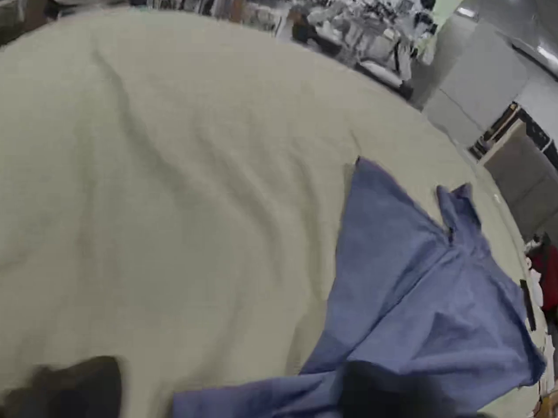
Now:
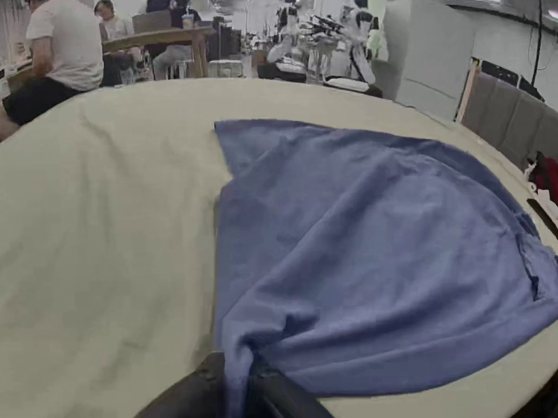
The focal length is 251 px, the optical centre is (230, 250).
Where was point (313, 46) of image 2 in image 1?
[357, 21]
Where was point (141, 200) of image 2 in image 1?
[156, 222]
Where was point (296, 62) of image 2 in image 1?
[335, 30]
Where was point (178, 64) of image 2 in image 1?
out of view
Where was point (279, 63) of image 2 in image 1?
[318, 27]
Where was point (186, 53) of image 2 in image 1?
out of view
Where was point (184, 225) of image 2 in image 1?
[213, 286]
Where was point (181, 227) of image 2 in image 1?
[209, 288]
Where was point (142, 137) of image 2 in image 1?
[163, 97]
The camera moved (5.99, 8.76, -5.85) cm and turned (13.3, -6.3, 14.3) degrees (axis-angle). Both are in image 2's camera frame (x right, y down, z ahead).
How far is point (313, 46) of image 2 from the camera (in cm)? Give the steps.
In image 1: (357, 21)
Lens distortion: too large to triangulate
Depth by eye ≈ 270.3 cm
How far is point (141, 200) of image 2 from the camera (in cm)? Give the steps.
In image 1: (156, 222)
Lens distortion: small
Corrected for the turn = (156, 222) rotated by (-13.3, 6.3, -14.3) degrees = (187, 295)
Shift in y = 295 − 200 = 95 px
Pixels from centre = 295 − 250 = 45 px
Depth = (focal length × move down − pixels from centre × move ahead) / shift = (251 × 8.76 − 45 × (-5.85)) / 95 = (2198.76 − (-263.25)) / 95 = 2462.01 / 95 = 25.9 cm
